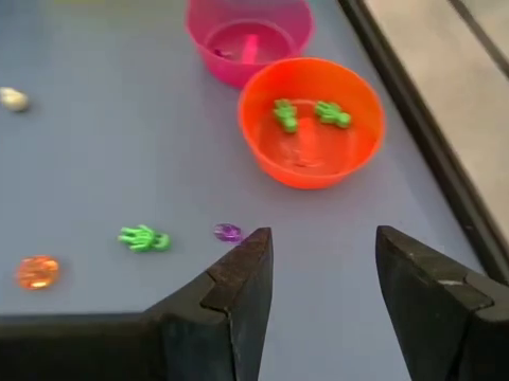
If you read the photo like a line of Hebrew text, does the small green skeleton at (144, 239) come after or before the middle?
after
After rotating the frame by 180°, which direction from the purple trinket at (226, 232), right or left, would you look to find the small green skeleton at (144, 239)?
right
